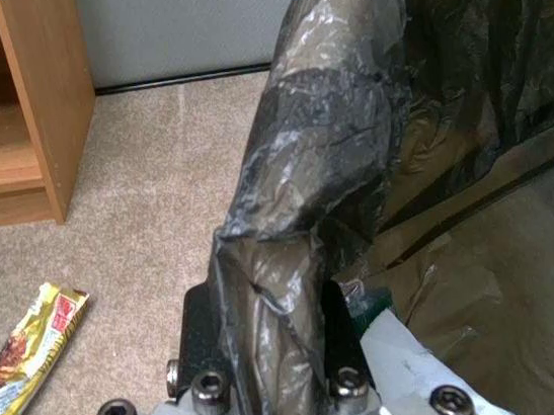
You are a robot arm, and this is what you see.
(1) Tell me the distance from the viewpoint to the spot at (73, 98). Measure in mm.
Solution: 719 mm
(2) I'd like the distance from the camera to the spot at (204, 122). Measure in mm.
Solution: 768 mm
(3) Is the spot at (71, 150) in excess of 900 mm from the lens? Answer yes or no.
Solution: no
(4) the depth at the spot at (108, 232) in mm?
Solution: 634 mm
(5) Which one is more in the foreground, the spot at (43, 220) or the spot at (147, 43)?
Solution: the spot at (43, 220)
